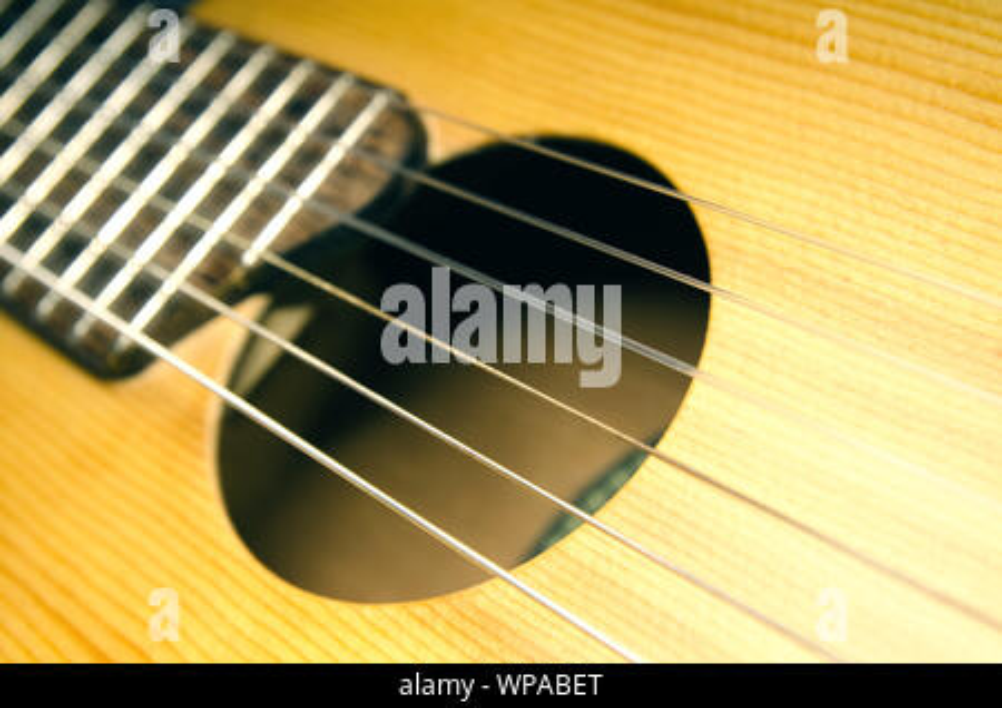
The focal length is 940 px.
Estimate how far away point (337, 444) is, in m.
0.153
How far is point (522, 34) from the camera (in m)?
0.154
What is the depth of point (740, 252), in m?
0.127
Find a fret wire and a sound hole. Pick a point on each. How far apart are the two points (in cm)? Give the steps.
Fret wire: at (190, 192), depth ≈ 14.9 cm
Sound hole: at (459, 392), depth ≈ 15.5 cm
Gap in the image plane ≈ 5.4 cm
Depth gap = 15.5 - 14.9 = 0.6 cm
Total distance = sqrt(gap in the image plane^2 + depth gap^2) = sqrt(5.4^2 + 0.6^2) = 5.4 cm
